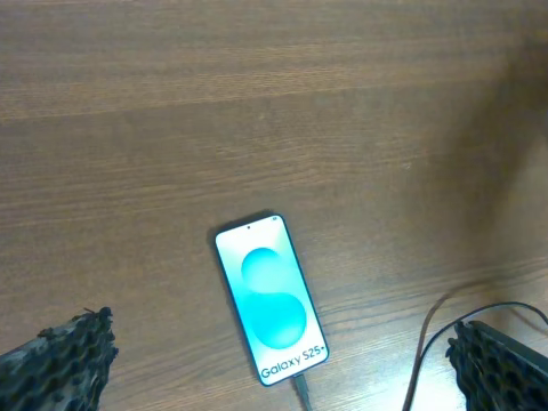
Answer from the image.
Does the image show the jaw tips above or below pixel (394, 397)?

The jaw tips appear above pixel (394, 397) in the image.

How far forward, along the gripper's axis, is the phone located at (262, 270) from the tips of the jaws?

The phone located at (262, 270): 9.3 inches.

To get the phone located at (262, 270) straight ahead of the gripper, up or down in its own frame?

You'd move down.

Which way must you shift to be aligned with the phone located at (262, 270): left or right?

Left.

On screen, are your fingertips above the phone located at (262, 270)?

No.

